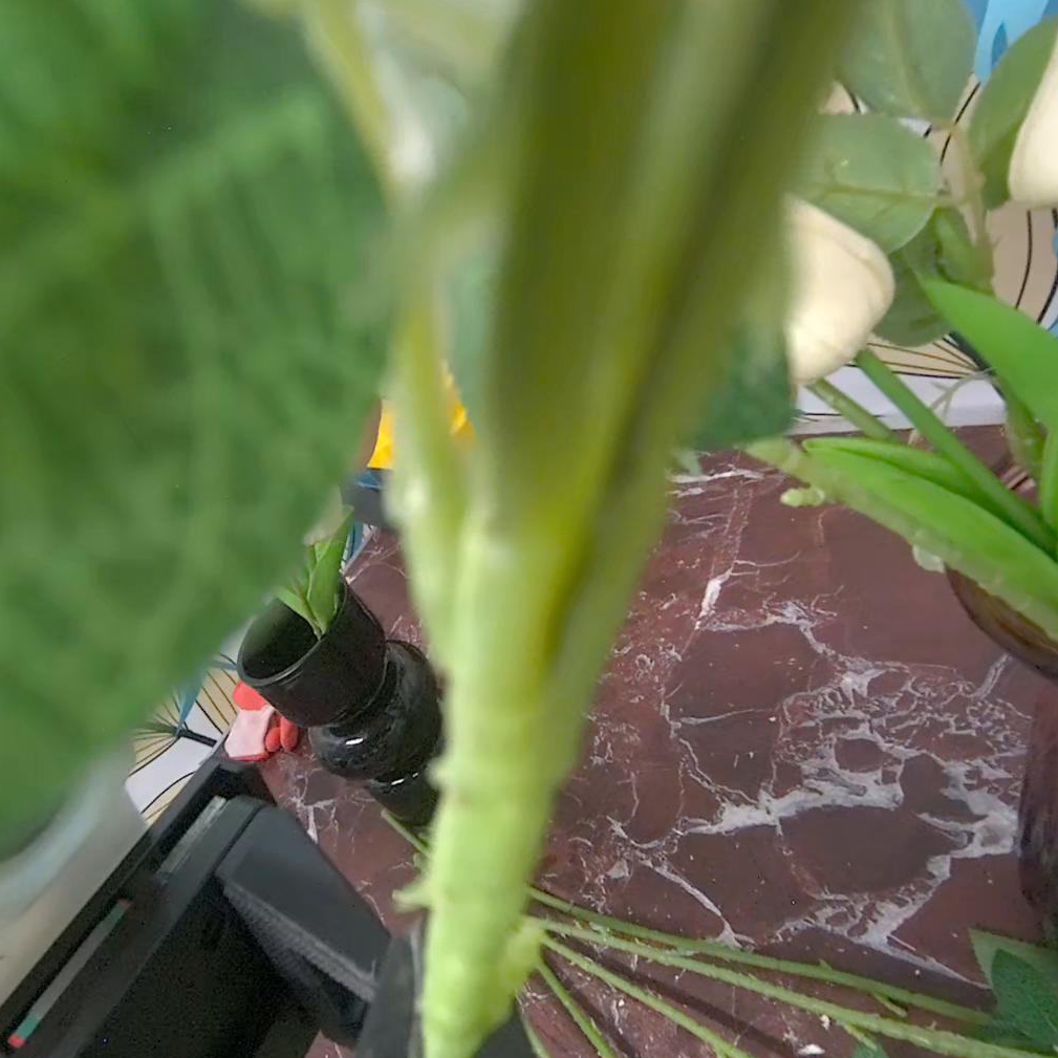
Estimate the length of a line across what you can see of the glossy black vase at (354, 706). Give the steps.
True size ≈ 9.9 cm
Opposite edges: (311, 750), (414, 647)
Size in the image = √((414 - 311)² + (750 - 647)²) = 146 px
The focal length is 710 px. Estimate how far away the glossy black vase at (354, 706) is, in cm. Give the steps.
Depth = focal length · true size / size in the image = 710 · 9.9 / 146 = 48.1 cm
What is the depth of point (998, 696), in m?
0.374
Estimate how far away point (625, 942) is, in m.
0.402
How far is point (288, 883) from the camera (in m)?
0.154
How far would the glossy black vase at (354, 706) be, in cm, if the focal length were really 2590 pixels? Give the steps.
Depth = focal length · true size / size in the image = 2590 · 9.9 / 146 = 175.6 cm
